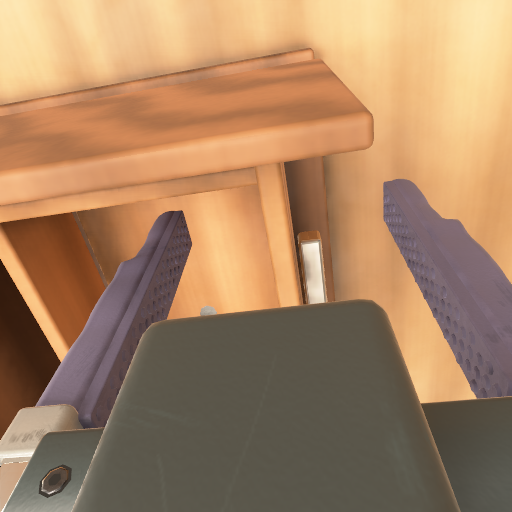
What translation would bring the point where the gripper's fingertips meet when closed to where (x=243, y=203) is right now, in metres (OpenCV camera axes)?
(-0.018, -0.012, 0.054)

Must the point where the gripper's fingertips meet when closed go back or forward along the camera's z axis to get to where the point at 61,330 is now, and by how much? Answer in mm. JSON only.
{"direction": "forward", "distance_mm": 22}

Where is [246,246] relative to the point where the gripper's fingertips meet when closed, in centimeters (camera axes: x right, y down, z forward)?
(-1.7, 1.2, 6.9)

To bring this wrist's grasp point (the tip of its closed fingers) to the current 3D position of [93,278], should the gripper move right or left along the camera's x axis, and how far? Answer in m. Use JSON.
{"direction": "left", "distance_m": 0.101}

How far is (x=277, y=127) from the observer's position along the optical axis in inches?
3.26

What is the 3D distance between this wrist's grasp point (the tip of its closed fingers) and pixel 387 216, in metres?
0.041

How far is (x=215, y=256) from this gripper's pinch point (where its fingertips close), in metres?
0.083

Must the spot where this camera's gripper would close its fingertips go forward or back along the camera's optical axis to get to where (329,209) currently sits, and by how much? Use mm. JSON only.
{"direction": "forward", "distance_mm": 87}

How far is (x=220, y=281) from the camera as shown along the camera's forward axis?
250 mm

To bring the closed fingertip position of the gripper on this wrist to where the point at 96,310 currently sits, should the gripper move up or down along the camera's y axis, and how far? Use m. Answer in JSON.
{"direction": "down", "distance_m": 0.033}

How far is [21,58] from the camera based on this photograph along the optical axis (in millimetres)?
215

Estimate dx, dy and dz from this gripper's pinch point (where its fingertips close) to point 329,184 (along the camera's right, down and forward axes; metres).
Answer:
(0.034, -0.026, 0.078)

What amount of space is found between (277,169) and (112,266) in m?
0.149

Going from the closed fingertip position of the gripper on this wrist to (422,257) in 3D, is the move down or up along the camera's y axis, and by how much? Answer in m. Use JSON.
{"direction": "down", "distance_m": 0.018}

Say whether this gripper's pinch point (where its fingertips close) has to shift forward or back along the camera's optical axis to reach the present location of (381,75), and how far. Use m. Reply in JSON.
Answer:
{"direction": "forward", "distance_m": 0.046}

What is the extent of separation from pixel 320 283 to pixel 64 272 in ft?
0.414

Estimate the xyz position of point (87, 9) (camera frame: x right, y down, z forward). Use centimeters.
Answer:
(-8.4, -12.3, 20.2)

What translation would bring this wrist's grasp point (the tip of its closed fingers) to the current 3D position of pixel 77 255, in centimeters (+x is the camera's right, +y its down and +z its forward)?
(-10.4, 1.7, 4.4)

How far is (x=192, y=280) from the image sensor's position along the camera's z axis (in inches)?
9.85

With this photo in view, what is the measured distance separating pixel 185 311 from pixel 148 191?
12.9 centimetres
